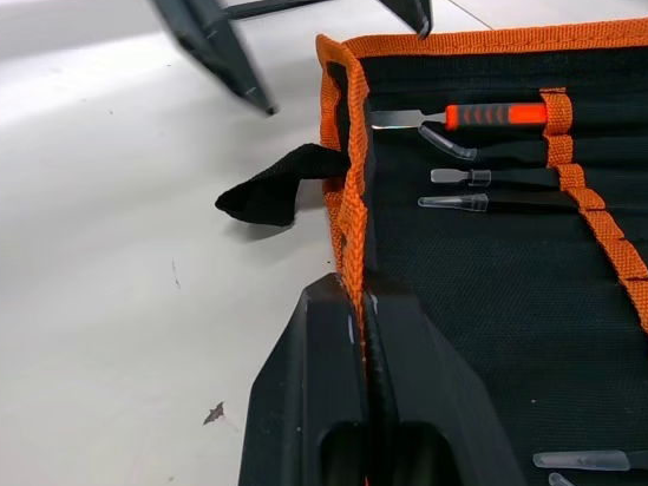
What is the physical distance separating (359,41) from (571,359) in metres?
0.143

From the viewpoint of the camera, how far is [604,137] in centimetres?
19.9

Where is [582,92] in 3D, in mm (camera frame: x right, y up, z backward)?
(109, 63, -203)

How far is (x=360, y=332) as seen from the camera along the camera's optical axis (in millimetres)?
72

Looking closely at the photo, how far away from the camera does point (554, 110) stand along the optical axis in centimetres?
19.5

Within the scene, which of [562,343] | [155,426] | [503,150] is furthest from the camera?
[503,150]

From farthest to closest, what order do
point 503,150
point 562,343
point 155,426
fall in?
point 503,150 > point 562,343 > point 155,426

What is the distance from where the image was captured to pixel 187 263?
0.156m

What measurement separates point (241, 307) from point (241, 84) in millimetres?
71

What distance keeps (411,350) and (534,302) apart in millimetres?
101

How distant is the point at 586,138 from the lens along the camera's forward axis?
198 millimetres

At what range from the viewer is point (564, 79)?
0.662 feet

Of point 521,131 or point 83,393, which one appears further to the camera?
point 521,131

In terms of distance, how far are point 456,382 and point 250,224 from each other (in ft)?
0.384

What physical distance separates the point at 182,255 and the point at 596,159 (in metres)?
0.167

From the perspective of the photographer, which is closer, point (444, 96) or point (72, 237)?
point (72, 237)

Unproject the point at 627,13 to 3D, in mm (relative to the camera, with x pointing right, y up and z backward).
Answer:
(198, 150, -316)

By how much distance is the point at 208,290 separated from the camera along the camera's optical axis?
0.493 ft

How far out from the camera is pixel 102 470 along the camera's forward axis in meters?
0.113

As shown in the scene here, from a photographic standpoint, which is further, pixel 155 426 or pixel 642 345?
pixel 642 345

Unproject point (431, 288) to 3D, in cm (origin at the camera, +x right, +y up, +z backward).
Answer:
(3.5, -1.5, -15.6)

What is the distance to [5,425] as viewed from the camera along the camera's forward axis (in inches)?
4.64

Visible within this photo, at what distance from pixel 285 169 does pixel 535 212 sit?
0.314ft
